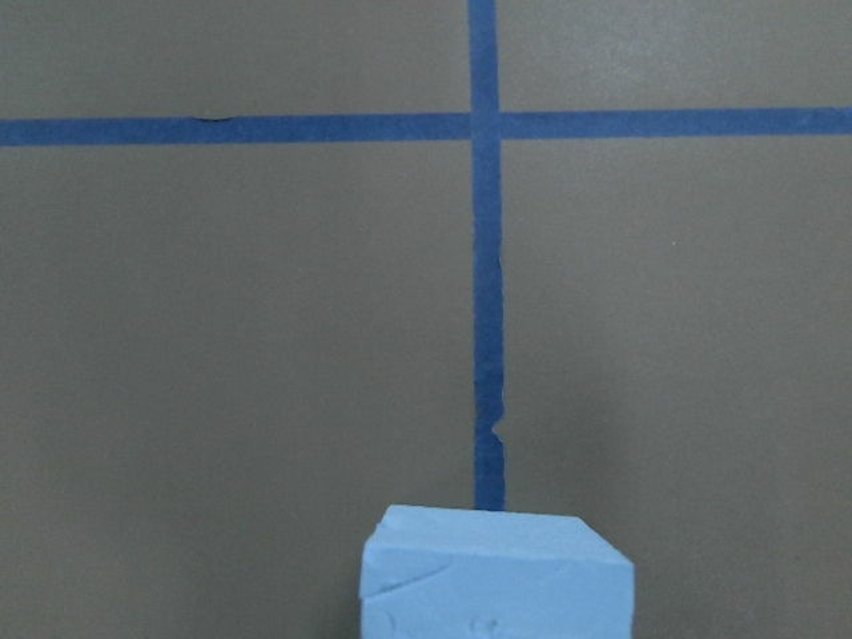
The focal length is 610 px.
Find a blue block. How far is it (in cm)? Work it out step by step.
Location: (445, 573)
Opposite edges: (362, 572), (633, 572)
Size in the image = 633 - 362 = 271 px
Physical size ≈ 5.7 cm
Distance = focal length * physical size / size in the image = 610 * 5.7 / 271 = 12.8 cm
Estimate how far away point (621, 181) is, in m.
0.207
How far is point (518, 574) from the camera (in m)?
0.130
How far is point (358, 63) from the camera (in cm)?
21.5
